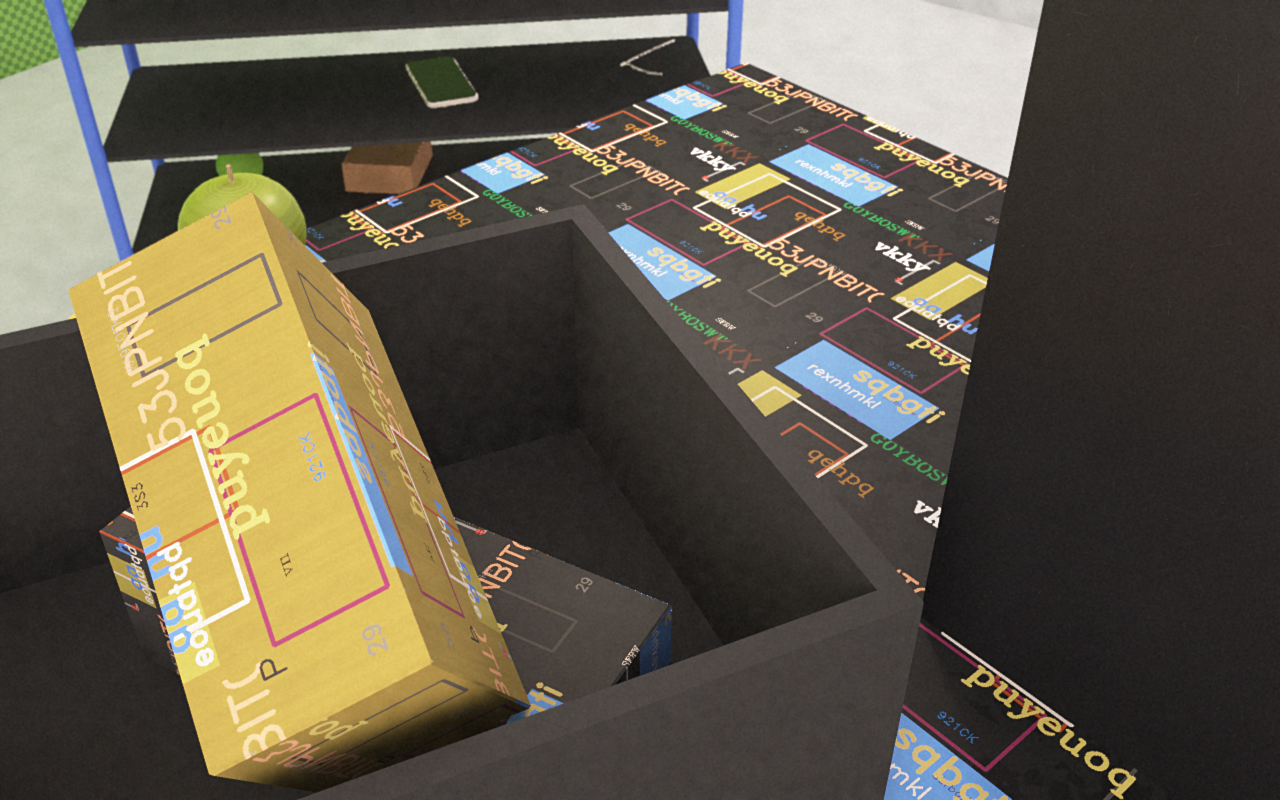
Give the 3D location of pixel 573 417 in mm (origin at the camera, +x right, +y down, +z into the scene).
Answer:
(-32, 8, 622)

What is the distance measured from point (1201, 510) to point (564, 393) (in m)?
0.298

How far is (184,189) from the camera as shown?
201.4cm

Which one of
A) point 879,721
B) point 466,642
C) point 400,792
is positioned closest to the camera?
point 400,792

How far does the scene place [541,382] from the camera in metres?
0.601

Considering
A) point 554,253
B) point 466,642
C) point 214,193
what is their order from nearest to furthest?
point 466,642, point 554,253, point 214,193

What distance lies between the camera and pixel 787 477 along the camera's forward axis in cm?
42.4

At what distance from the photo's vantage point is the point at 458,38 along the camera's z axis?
2.915 m

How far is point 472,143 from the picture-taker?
2139 millimetres

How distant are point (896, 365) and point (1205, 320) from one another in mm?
298

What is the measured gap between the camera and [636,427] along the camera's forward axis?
54.8 centimetres

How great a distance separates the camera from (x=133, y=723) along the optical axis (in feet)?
1.601

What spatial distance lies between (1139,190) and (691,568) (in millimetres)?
238

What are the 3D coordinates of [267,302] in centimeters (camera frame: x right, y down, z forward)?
(-10.9, -2.9, 37.7)

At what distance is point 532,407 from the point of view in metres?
0.607

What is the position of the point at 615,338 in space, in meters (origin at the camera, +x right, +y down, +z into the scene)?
(-0.010, -0.026, 0.543)

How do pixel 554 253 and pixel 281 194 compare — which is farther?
pixel 281 194

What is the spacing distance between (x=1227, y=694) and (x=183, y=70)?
6.182ft

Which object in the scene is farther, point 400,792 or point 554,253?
point 554,253

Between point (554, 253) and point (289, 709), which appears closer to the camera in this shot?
point (289, 709)

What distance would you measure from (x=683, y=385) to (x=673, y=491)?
0.195ft

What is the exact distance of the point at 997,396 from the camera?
1.482ft

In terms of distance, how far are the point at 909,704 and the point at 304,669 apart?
25.9 centimetres
